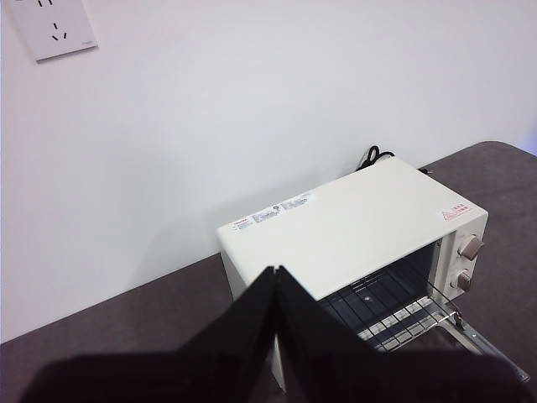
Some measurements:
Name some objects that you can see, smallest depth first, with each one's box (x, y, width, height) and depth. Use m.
white toaster oven: [217, 157, 290, 202], 0.523 m
white wall socket: [7, 0, 90, 60], 0.529 m

